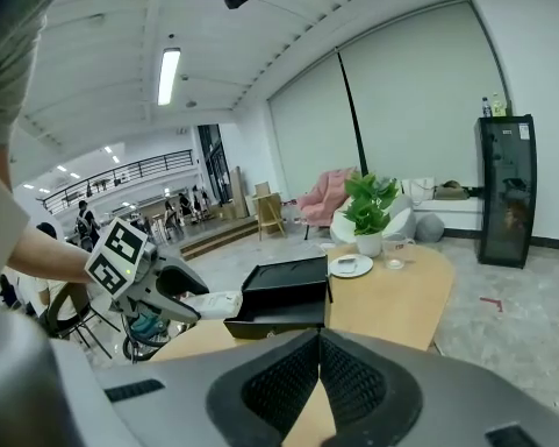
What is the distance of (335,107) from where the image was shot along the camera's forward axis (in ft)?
7.176

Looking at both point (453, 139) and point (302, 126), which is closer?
point (453, 139)

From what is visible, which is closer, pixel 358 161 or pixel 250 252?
pixel 358 161

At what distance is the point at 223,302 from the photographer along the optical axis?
0.923 feet

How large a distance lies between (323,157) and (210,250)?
258.7 centimetres

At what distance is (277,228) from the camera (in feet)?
10.822

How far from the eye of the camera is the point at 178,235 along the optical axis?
480.8cm

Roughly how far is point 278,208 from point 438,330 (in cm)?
275.2

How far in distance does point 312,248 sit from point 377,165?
1.345 metres

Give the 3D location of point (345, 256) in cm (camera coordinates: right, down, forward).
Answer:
(24.9, 12.5, 62.5)

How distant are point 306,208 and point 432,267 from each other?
1880 mm

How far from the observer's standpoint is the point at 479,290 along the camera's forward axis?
0.579 m

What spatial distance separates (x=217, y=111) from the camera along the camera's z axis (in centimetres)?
371.9

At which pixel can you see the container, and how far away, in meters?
[287, 290], 0.439 meters

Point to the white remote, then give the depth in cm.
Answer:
(213, 305), 28.0 cm

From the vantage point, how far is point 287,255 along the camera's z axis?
6.787 ft

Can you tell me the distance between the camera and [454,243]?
44.28 inches

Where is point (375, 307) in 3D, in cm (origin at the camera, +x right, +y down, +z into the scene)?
(22.2, 19.9, 34.3)

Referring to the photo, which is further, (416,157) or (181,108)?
(181,108)
